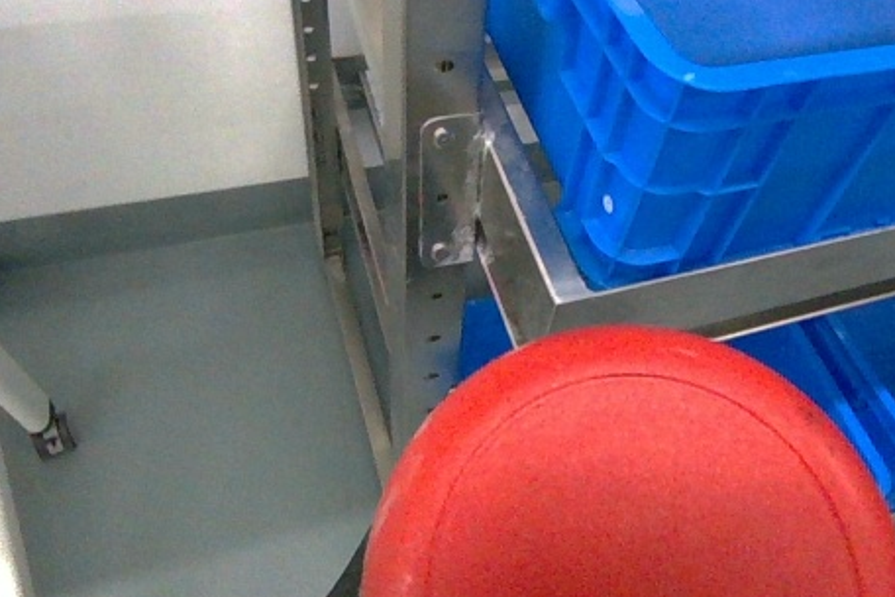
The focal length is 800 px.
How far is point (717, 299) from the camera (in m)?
0.488
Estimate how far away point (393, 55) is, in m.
0.469
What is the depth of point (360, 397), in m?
1.172
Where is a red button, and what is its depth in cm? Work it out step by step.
Location: (636, 525)
Edges: (379, 507), (888, 507)
Apparent size = 888 - 379 = 509 px
Actual size ≈ 4.3 cm
Distance from the camera = focal length × actual size / apparent size = 800 × 4.3 / 509 = 6.8 cm
